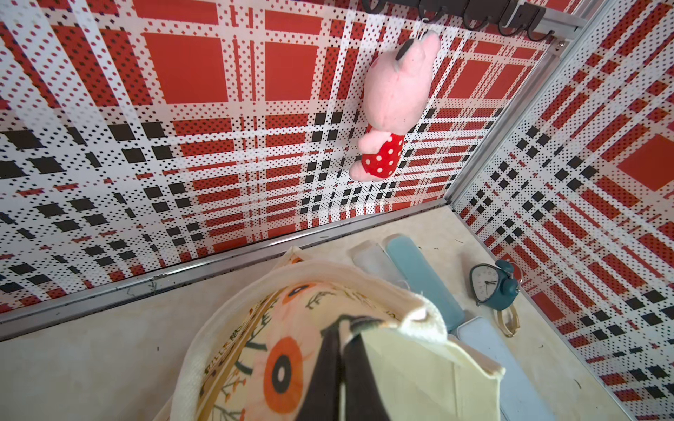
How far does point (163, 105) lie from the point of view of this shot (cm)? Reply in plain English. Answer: 28 cm.
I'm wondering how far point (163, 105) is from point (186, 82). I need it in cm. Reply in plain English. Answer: Somewhere around 4 cm.
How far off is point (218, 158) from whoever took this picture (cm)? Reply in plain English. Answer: 36 cm, roughly.
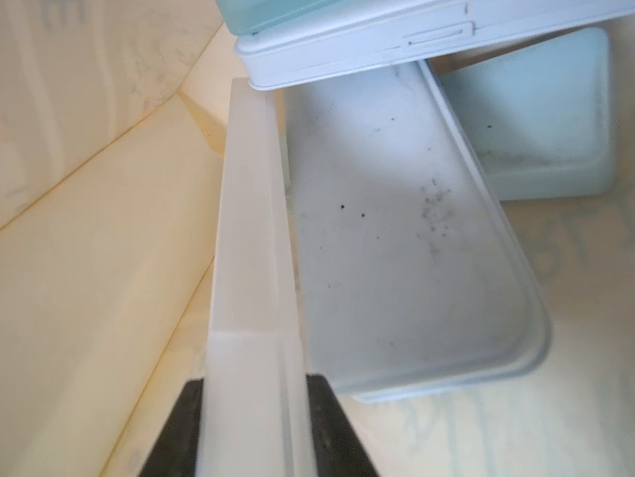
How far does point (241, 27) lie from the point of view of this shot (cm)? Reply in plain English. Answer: 15 cm.
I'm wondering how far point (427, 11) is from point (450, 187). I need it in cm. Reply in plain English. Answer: Somewhere around 7 cm.
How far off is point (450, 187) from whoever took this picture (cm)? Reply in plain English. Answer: 16 cm, roughly.
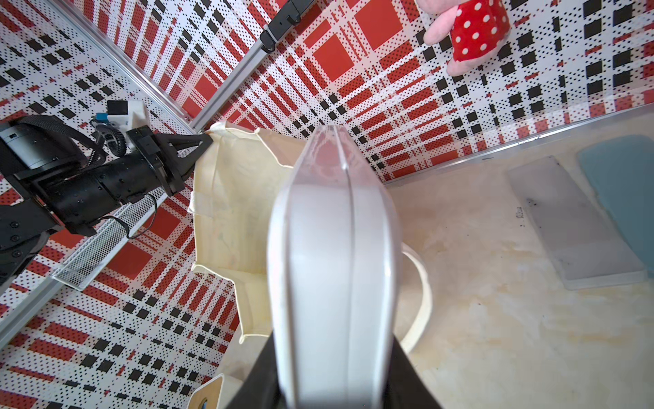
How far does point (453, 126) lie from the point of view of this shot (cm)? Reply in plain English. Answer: 55 cm.
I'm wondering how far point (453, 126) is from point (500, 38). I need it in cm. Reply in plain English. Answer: Somewhere around 23 cm.
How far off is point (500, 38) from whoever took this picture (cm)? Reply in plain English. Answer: 33 cm, roughly.
